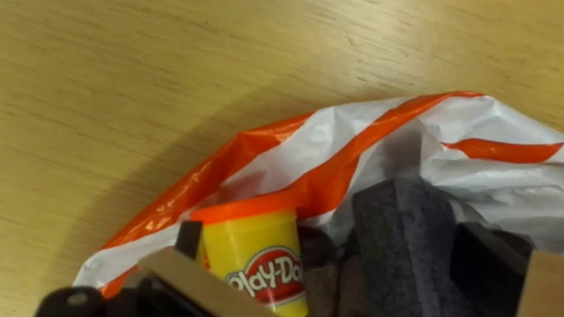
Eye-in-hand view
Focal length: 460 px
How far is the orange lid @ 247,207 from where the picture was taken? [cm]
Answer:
approximately 18.5 cm
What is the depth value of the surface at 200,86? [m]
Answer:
approximately 0.238 m
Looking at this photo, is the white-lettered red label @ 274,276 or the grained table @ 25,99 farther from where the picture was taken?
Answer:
the grained table
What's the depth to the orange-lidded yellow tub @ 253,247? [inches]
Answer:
approximately 7.3 in
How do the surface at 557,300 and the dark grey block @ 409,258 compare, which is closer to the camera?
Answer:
the surface at 557,300
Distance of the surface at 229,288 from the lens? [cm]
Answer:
approximately 10.1 cm
